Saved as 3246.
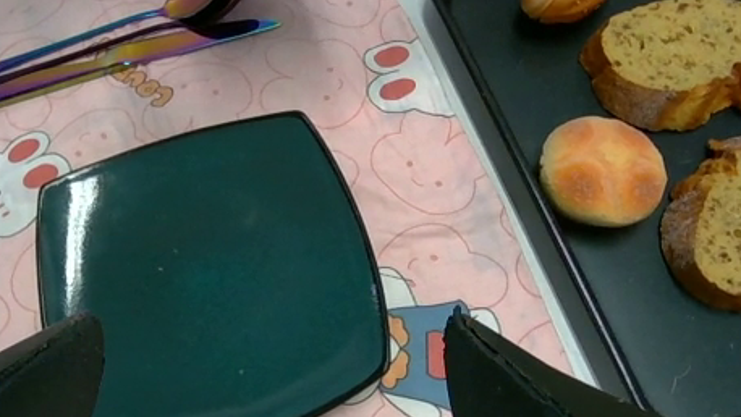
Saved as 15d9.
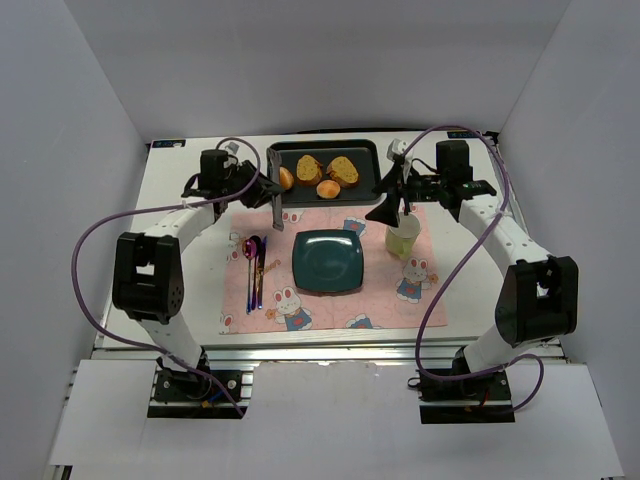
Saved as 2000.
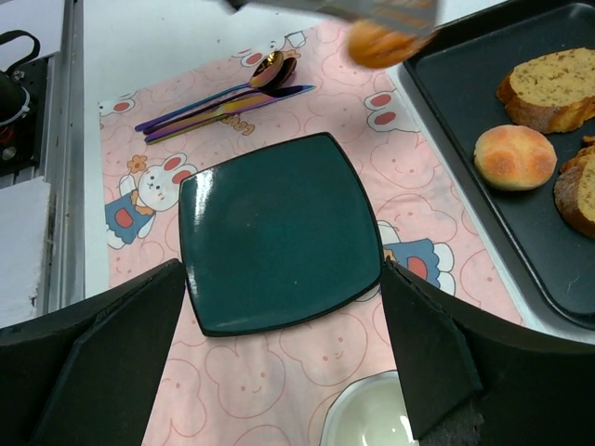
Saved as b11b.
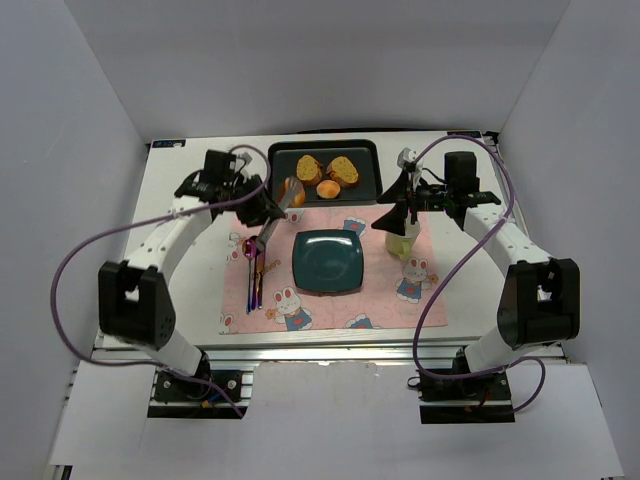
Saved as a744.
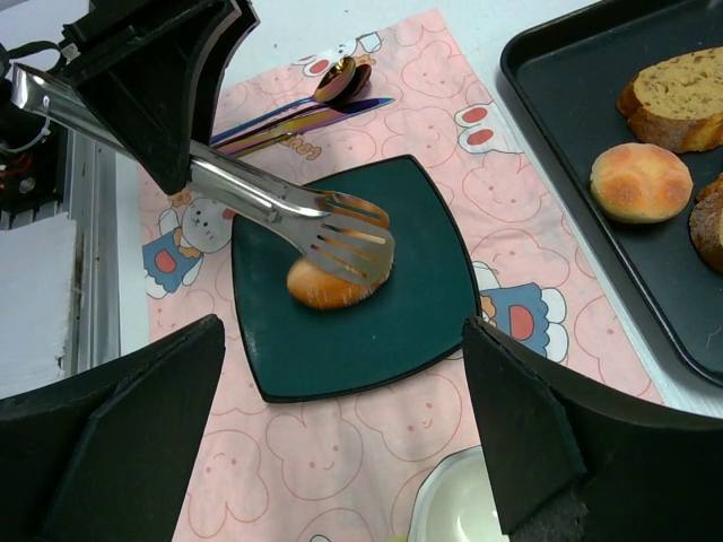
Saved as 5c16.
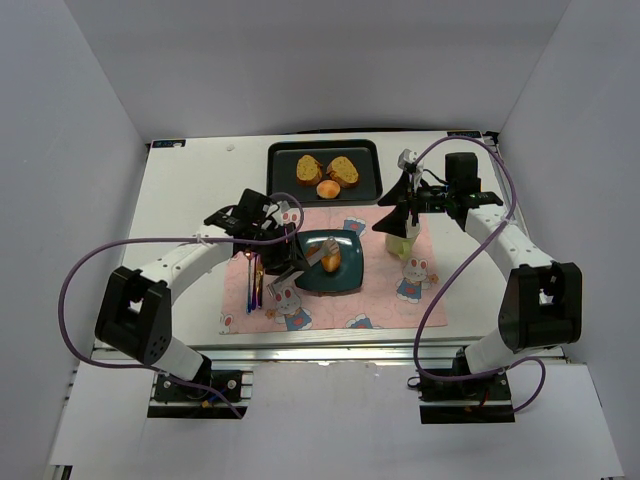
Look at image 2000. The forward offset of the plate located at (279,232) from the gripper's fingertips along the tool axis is 0.135 m.
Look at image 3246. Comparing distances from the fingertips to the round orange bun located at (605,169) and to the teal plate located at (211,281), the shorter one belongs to the teal plate.
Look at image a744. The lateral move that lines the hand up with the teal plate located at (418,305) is 0.047 m to the right.
